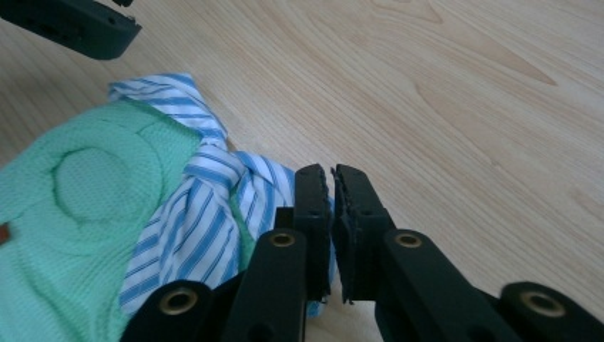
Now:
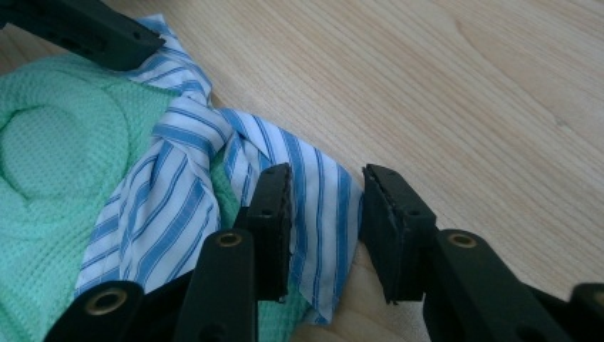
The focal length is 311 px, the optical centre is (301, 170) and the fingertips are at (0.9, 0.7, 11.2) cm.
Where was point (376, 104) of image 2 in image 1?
[355, 149]
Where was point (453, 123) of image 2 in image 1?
[414, 163]
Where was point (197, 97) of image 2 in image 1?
[220, 145]
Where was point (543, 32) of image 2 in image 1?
[480, 94]
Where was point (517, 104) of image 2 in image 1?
[462, 149]
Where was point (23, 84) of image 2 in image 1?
[74, 131]
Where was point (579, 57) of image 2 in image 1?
[507, 114]
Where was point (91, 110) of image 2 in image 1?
[131, 152]
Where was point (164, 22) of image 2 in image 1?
[191, 78]
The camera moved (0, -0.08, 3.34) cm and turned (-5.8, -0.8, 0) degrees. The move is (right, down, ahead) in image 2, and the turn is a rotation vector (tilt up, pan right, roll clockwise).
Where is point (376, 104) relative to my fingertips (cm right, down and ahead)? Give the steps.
Same point in image 1: (355, 149)
Lens distortion: small
Corrected for the turn = (355, 149) rotated by (5.8, 0.8, 0) degrees = (360, 117)
Shift in x = 360 - 376 = -16 px
Pixels from centre = 360 - 301 = 59 px
Depth = (focal length * move right - pixels from centre * move ahead) / shift = (311 * 0 - 59 * 3.34) / (-16) = (0 - 197.06) / (-16) = -197.06 / (-16) = 12.3 cm
Right of the camera = (x - centre x) * depth / focal length = (376 - 301) * 12.3 / 311 = 3.0 cm
Down from the camera = (y - centre y) * depth / focal length = (104 - 170) * 12.3 / 311 = -2.6 cm
Offset = (right, down, depth) - fingertips = (3.0, -2.6, 12.3) - (0.9, 0.7, 11.2) = (2.1, -3.3, 1.1) cm
Between the fingers? no
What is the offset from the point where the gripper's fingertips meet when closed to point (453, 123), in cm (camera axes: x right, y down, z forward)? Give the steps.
Same point in image 1: (414, 163)
Lens distortion: small
Corrected for the turn = (414, 163) rotated by (5.8, 0.8, 0) degrees = (420, 131)
Shift in x = 420 - 453 = -33 px
Pixels from centre = 420 - 301 = 119 px
Depth = (focal length * move right - pixels from centre * move ahead) / shift = (311 * 0 - 119 * 3.34) / (-33) = (0 - 397.46) / (-33) = -397.46 / (-33) = 12.0 cm
Right of the camera = (x - centre x) * depth / focal length = (453 - 301) * 12.0 / 311 = 5.9 cm
Down from the camera = (y - centre y) * depth / focal length = (123 - 170) * 12.0 / 311 = -1.8 cm
Offset = (right, down, depth) - fingertips = (5.9, -1.8, 12.0) - (0.9, 0.7, 11.2) = (5.0, -2.5, 0.8) cm
Between the fingers? no
